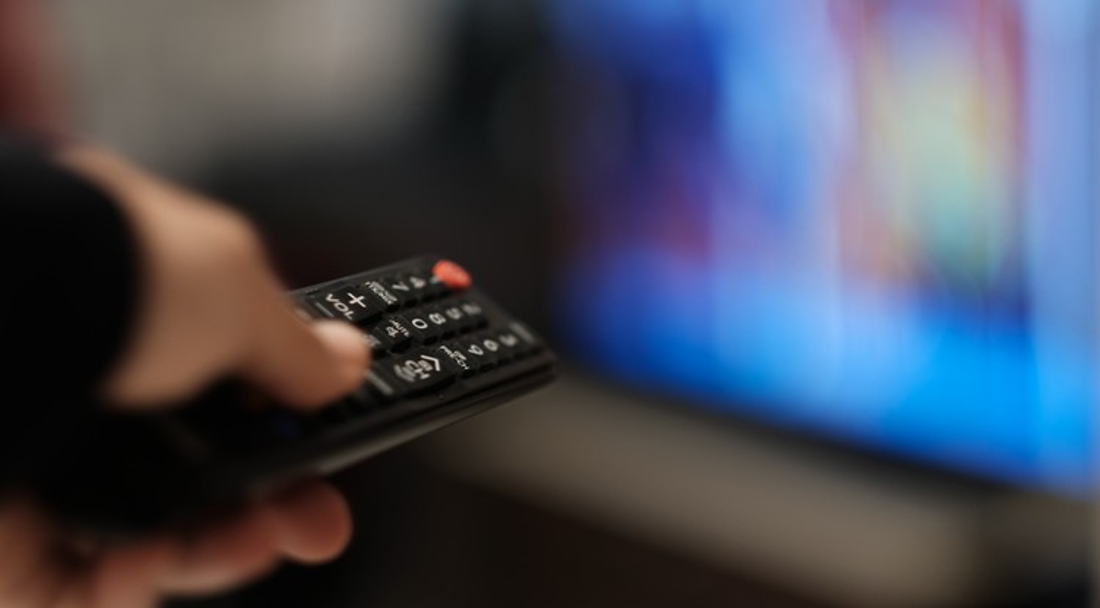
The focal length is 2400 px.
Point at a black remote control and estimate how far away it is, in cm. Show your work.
Position in the image: (288, 446)
Opposite edges: (55, 507), (521, 323)
Span in the image = √((521 - 55)² + (507 - 323)²) = 501 px
Real span ≈ 13.5 cm
Distance = focal length × real span / span in the image = 2400 × 13.5 / 501 = 64.7 cm
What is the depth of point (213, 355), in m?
0.573
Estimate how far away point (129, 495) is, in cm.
58.9
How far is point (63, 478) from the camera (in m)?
0.582
